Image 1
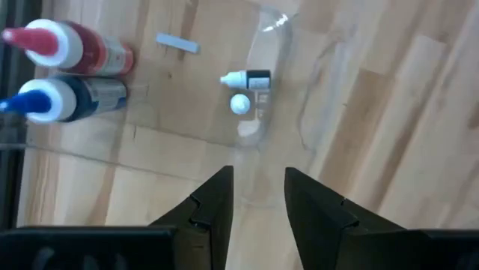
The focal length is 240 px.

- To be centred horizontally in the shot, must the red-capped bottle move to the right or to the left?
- Right
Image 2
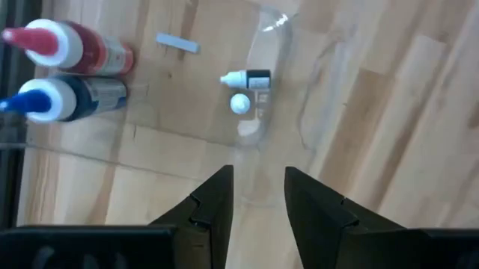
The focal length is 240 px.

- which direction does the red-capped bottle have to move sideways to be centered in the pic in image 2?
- Right
